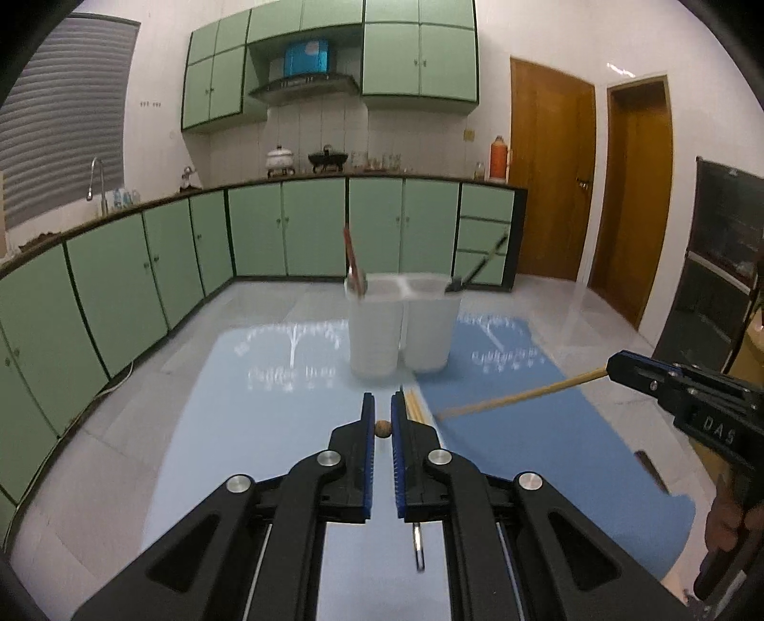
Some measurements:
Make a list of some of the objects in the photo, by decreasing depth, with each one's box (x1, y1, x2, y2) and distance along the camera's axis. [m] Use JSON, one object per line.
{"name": "white cooking pot", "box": [265, 145, 294, 171], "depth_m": 1.860}
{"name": "brown wooden door", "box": [509, 58, 595, 280], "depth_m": 1.800}
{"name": "orange thermos", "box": [489, 136, 509, 181], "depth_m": 1.658}
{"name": "black range hood", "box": [249, 72, 360, 106], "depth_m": 1.558}

